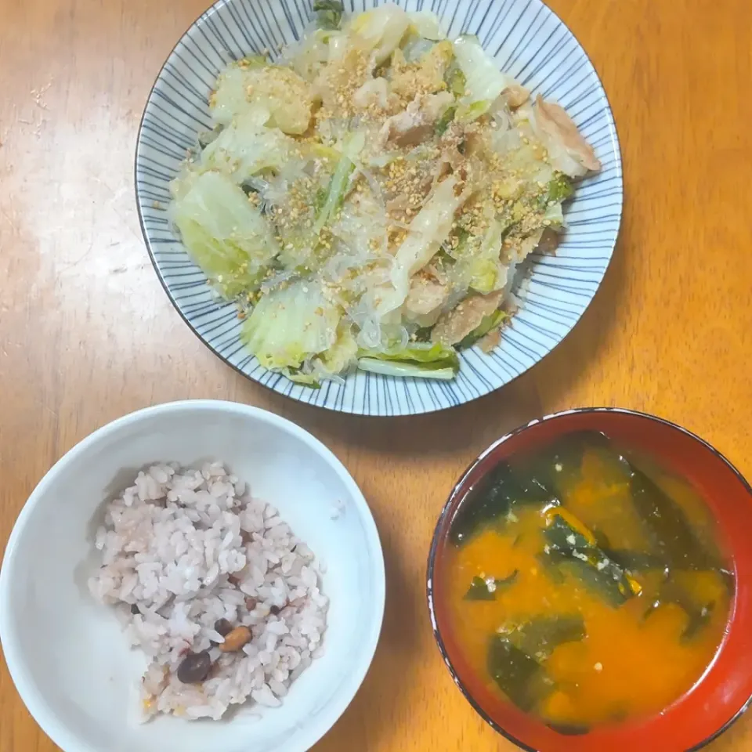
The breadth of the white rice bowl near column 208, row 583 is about 61 millimetres.
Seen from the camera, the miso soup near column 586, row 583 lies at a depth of 351 millimetres.
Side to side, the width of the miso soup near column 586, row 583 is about 89 millimetres.
